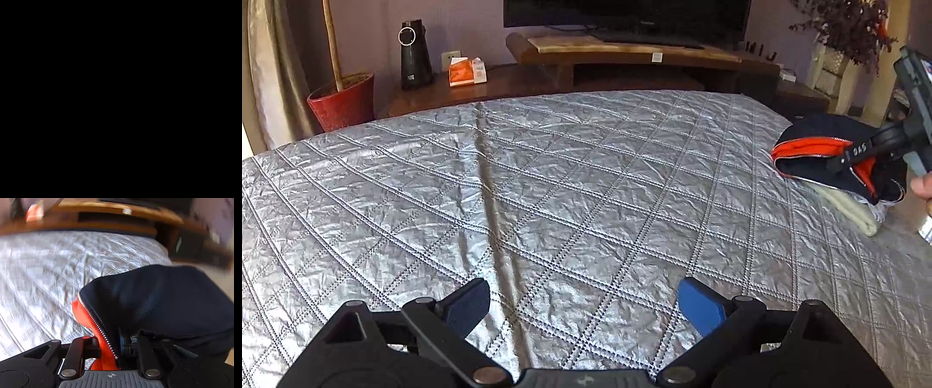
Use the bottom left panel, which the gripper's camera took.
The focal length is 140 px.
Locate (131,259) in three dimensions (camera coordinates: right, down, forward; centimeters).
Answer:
(3.0, -6.9, 28.3)

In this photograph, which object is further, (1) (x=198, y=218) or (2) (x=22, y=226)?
(1) (x=198, y=218)

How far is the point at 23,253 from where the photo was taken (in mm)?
240

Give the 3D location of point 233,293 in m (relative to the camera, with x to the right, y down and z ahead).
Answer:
(1.057, -0.009, 0.973)

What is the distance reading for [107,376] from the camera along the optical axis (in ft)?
0.181

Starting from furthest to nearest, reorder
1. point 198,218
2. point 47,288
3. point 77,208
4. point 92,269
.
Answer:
point 198,218, point 77,208, point 92,269, point 47,288

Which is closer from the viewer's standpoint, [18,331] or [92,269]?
[18,331]

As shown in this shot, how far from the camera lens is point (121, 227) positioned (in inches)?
25.46

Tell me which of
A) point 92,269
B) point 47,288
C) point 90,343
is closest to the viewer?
point 90,343

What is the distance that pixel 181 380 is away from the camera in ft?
0.162

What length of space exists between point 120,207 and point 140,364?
0.703 metres

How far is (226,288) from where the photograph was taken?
978 millimetres

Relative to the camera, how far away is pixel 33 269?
0.702 feet

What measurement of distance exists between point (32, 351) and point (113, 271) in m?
0.195

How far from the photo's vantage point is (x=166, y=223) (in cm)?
68.8

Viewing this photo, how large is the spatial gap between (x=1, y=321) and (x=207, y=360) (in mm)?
220

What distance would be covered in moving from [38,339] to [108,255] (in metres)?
0.201

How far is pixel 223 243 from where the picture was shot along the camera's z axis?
3.792ft

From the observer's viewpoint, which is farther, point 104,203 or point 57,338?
point 104,203

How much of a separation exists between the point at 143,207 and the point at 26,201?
0.807m

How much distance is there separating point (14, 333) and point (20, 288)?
76 mm

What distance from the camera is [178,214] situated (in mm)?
805

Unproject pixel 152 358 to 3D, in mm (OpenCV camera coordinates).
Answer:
(19, 34, 67)
